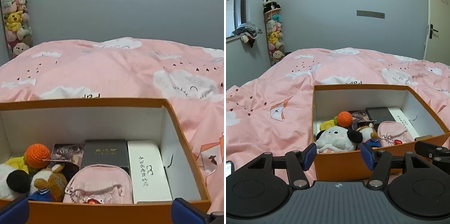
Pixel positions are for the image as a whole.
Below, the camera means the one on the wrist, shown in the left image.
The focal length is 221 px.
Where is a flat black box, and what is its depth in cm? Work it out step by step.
Location: (105, 154)
Edges: (83, 151), (129, 157)
Size in the image = √((129 - 83)² + (157 - 151)²) = 46 px
Physical size ≈ 7.5 cm
Depth = focal length · physical size / size in the image = 221 · 7.5 / 46 = 36.0 cm
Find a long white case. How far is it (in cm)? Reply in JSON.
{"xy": [149, 172], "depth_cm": 32.9}
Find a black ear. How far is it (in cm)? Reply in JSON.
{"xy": [19, 181], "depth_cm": 26.3}
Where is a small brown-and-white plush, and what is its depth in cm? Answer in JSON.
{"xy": [50, 178], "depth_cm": 26.8}
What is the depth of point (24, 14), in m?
1.755
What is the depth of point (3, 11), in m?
1.692
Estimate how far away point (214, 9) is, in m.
1.395
